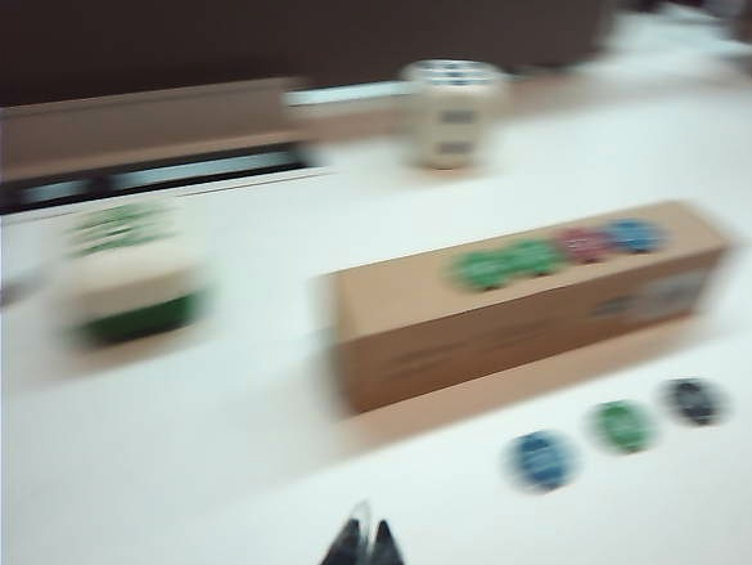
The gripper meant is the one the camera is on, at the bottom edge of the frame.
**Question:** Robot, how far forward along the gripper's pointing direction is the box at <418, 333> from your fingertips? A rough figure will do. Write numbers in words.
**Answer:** twenty-three centimetres

